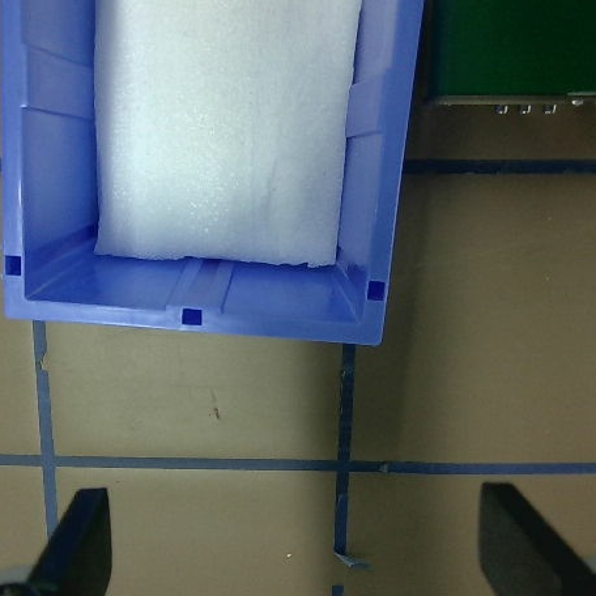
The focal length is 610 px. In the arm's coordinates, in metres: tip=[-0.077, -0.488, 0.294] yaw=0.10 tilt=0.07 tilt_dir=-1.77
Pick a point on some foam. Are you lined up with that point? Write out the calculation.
Foam: pixel (222, 66)
Where the gripper would land: (274, 338)
Offset right in the picture ~ -0.028 m
Offset up in the picture ~ 0.154 m
Picture right, in the arm's axes = (cos(yaw), sin(yaw)) = (cos(0.10), sin(0.10)) = (0.995, 0.100)
Picture up, in the arm's axes = (-sin(yaw), cos(yaw)) = (-0.100, 0.995)
Move = offset right * picture right + offset up * picture up = -0.028 * (0.995, 0.100) + 0.154 * (-0.100, 0.995) = (-0.043, 0.150) m
Target = tip + move = (-0.077, -0.488) + (-0.043, 0.150) = (-0.120, -0.338) m
Length of the move = sqrt((-0.043)**2 + 0.150**2) = 0.156 m
Lined up (within 0.02 m)? 0.156 >= 0.02, so no
